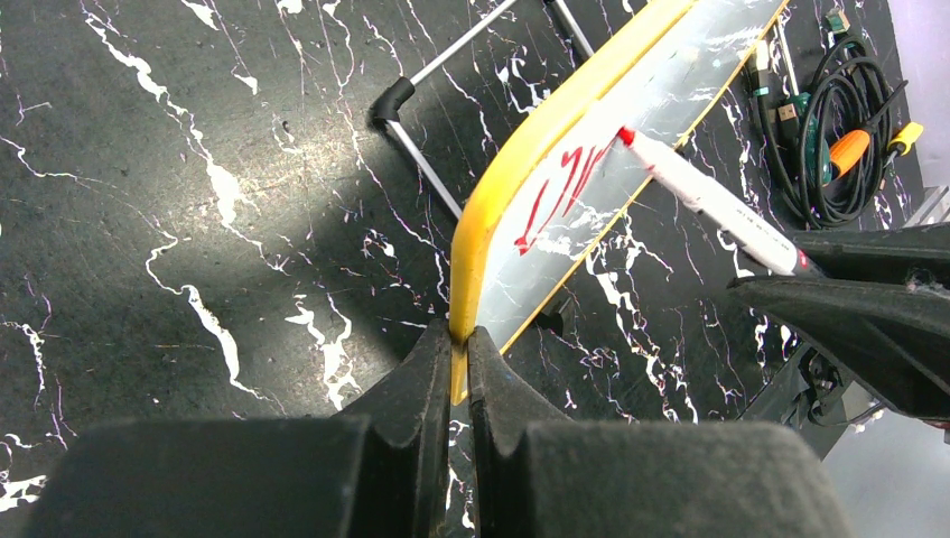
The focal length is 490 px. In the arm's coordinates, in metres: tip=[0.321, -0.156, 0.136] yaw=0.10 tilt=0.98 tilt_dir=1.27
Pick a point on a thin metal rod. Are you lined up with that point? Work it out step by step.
Thin metal rod: pixel (417, 156)
Where the gripper would land if lowered vertically: (346, 305)
Offset right in the picture ≈ 0.037 m
Offset up in the picture ≈ 0.080 m
Picture right, in the arm's axes = (cos(yaw), sin(yaw)) = (cos(0.10), sin(0.10)) = (0.995, 0.100)
Picture up, in the arm's axes = (-sin(yaw), cos(yaw)) = (-0.100, 0.995)
Move = offset right * picture right + offset up * picture up = 0.037 * (0.995, 0.100) + 0.080 * (-0.100, 0.995) = (0.029, 0.083) m
Target = tip + move = (0.321, -0.156) + (0.029, 0.083) = (0.350, -0.073) m
Distance to move = sqrt(0.029^2 + 0.083^2) = 0.088 m
Lined up (within 0.02 m)? 0.088 >= 0.02, so no
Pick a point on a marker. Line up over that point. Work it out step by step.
Marker: pixel (697, 189)
Where the gripper would land if lowered vertically: (346, 305)
Offset right in the picture ≈ 0.050 m
Offset up in the picture ≈ 0.041 m
Picture right, in the arm's axes = (cos(yaw), sin(yaw)) = (cos(0.10), sin(0.10)) = (0.995, 0.100)
Picture up, in the arm's axes = (-sin(yaw), cos(yaw)) = (-0.100, 0.995)
Move = offset right * picture right + offset up * picture up = 0.050 * (0.995, 0.100) + 0.041 * (-0.100, 0.995) = (0.046, 0.046) m
Target = tip + move = (0.321, -0.156) + (0.046, 0.046) = (0.367, -0.110) m
Distance to move = sqrt(0.046^2 + 0.046^2) = 0.065 m
Lined up to begin with (within 0.02 m)? 0.065 >= 0.02, so no
